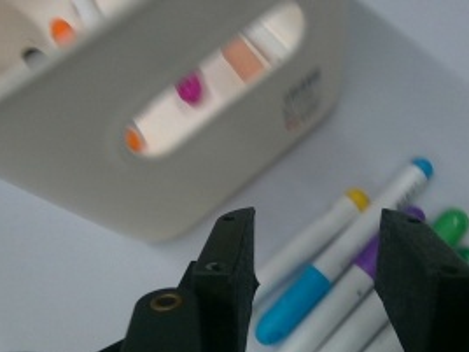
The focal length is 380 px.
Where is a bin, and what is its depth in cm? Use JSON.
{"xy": [83, 149], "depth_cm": 12.5}
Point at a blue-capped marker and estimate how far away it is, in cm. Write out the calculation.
Location: (321, 284)
Endpoints: (260, 342), (425, 159)
Size in pixels = √((425 − 260)² + (342 − 159)²) = 246 px
Physical size ≈ 13.7 cm
Depth = focal length × physical size / size in pixels = 380 × 13.7 / 246 = 21.2 cm
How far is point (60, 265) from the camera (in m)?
0.24
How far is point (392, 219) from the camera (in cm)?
9.1
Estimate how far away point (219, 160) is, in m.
0.19
